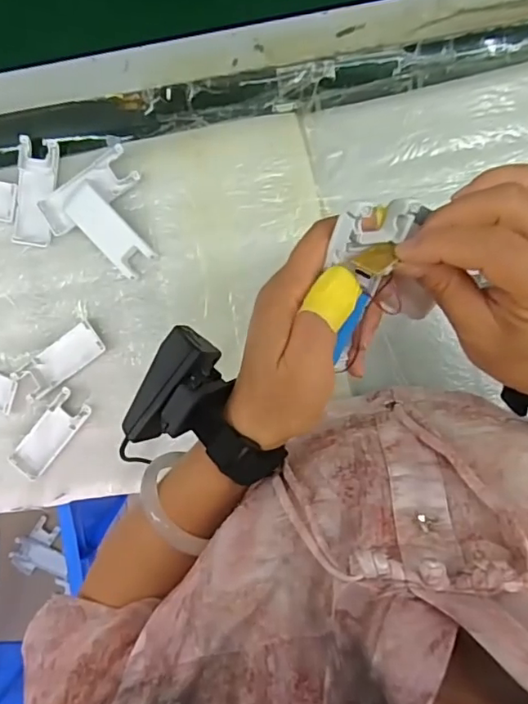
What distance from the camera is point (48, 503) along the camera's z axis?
0.566 metres

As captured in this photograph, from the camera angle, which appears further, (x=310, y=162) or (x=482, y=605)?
(x=310, y=162)

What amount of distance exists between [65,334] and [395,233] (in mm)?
388

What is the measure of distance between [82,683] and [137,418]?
0.137 metres

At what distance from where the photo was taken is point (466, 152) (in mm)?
533

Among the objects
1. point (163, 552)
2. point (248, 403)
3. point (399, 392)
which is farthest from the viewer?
point (399, 392)

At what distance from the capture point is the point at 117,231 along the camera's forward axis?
0.531 meters

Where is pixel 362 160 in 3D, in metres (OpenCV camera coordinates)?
(0.092, -0.182, 0.534)

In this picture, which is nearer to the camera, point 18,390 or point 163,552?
point 163,552

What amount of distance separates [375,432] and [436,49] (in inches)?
15.48

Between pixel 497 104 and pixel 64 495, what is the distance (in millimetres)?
578

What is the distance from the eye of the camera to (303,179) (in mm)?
529

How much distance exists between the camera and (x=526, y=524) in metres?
0.257

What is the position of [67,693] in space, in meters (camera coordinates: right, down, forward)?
(-0.090, 0.156, 0.232)

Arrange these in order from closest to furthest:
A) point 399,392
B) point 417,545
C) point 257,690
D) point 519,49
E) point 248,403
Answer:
point 257,690 → point 417,545 → point 248,403 → point 399,392 → point 519,49

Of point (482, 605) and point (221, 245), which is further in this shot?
point (221, 245)

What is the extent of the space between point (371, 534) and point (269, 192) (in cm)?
36.5

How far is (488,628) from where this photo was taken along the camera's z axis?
201 mm

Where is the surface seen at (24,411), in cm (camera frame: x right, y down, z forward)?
(-25.8, 6.4, 55.5)

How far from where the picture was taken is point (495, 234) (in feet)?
0.812

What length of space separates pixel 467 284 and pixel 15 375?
0.458m

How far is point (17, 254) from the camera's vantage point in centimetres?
54.6

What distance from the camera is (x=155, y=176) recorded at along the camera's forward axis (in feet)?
1.730
